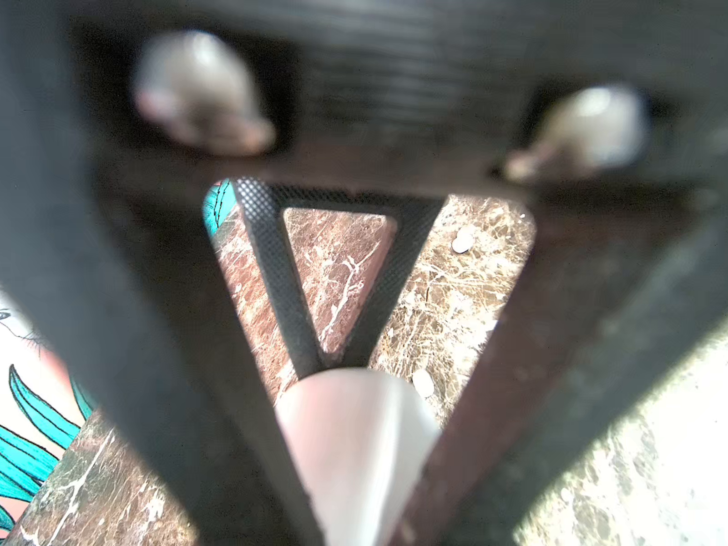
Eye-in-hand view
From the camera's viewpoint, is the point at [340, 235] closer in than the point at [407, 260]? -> no
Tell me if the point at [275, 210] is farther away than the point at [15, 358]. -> no
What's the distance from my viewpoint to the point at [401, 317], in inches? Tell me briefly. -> Estimated at 13.1 inches.
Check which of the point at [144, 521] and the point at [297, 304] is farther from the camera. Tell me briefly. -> The point at [144, 521] sits farther back.
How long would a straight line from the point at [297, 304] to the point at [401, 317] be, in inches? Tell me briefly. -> That's roughly 9.8 inches.
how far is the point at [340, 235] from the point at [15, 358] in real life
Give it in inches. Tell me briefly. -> Close to 19.5 inches.
